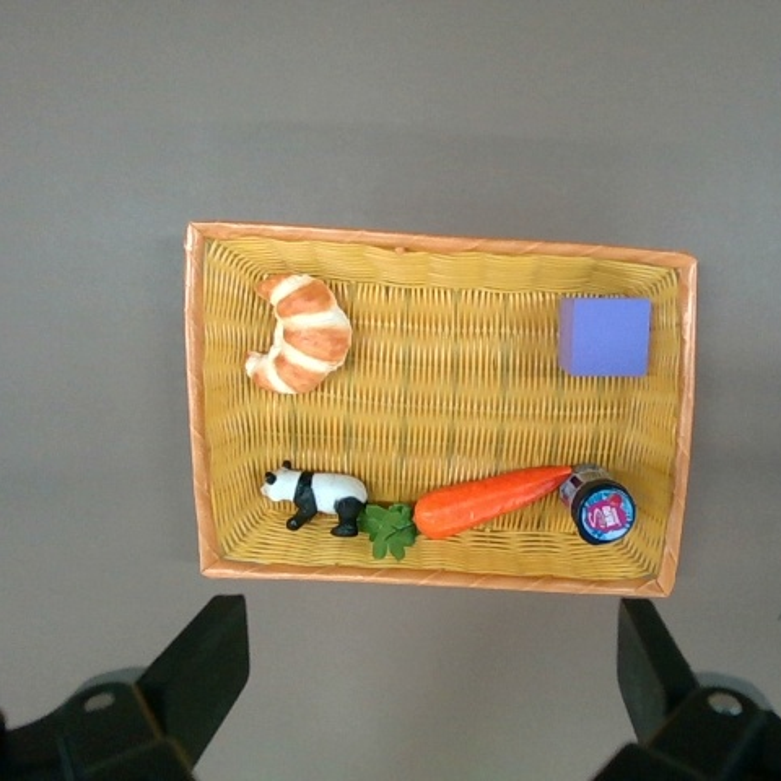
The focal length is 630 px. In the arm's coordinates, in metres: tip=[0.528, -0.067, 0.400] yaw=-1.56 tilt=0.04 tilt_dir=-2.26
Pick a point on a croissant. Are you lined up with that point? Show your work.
Croissant: at (313, 329)
Going straight down, the gripper lands at: (446, 416)
Error right in the picture ≈ -0.102 m
Error up in the picture ≈ 0.079 m
Picture right, in the arm's axes = (cos(yaw), sin(yaw)) = (cos(-1.56), sin(-1.56)) = (0.011, -1.000)
Picture up, in the arm's axes = (-sin(yaw), cos(yaw)) = (1.000, 0.011)
Move = error right × picture right + error up × picture up = -0.102 × (0.011, -1.000) + 0.079 × (1.000, 0.011) = (0.078, 0.103) m
Goal = tip + move = (0.528, -0.067) + (0.078, 0.103) = (0.606, 0.036) m
Length of the move = √(0.078² + 0.103²) = 0.129 m
Lined up (within 0.02 m)? 0.129 ≥ 0.02, so no
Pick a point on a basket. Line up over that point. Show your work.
Basket: at (451, 391)
Going straight down, the gripper lands at: (446, 416)
Error right in the picture ≈ 0.005 m
Error up in the picture ≈ 0.022 m
Picture right, in the arm's axes = (cos(yaw), sin(yaw)) = (cos(-1.56), sin(-1.56)) = (0.011, -1.000)
Picture up, in the arm's axes = (-sin(yaw), cos(yaw)) = (1.000, 0.011)
Move = error right × picture right + error up × picture up = 0.005 × (0.011, -1.000) + 0.022 × (1.000, 0.011) = (0.022, -0.005) m
Goal = tip + move = (0.528, -0.067) + (0.022, -0.005) = (0.550, -0.072) m
Length of the move = √(0.022² + (-0.005)²) = 0.023 m
Lined up before the move (within 0.02 m)? 0.023 ≥ 0.02, so no
